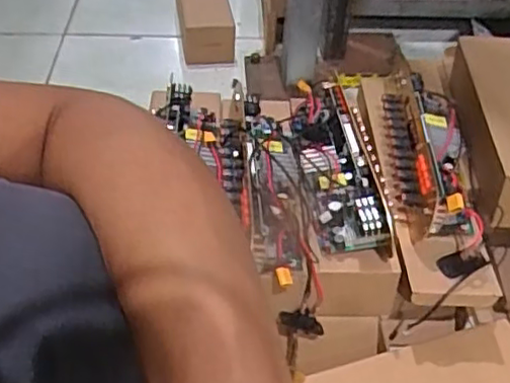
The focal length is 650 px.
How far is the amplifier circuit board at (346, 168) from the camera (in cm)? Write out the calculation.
Edges: (304, 82), (350, 250)
Physical size ≈ 20.0 cm
Size in the image = √((350 - 304)² + (250 - 82)²) = 174 px
Distance from the camera = focal length × physical size / size in the image = 650 × 20.0 / 174 = 74.7 cm
